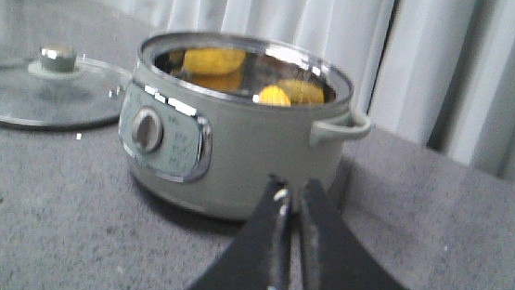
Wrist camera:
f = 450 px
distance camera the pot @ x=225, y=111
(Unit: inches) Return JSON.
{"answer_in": 15.8}
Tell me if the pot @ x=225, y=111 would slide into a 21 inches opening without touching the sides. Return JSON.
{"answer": true}
